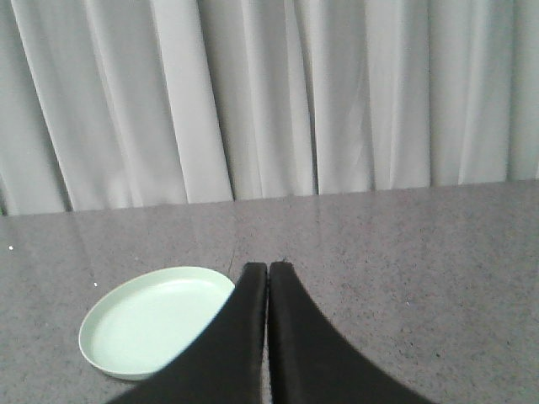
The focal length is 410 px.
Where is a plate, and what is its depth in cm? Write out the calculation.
Location: (147, 323)
Endpoints: (94, 364), (208, 269)
Size in the image = √((208 - 94)² + (364 - 269)²) = 148 px
Real size ≈ 17.5 cm
Depth = focal length · real size / size in the image = 410 · 17.5 / 148 = 48.5 cm
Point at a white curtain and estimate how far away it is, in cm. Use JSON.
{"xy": [269, 93], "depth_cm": 77.2}
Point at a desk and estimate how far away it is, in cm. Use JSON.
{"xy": [421, 278], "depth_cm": 52.4}
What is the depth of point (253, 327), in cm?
8.1
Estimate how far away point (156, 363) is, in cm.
43.3
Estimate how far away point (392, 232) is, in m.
0.635
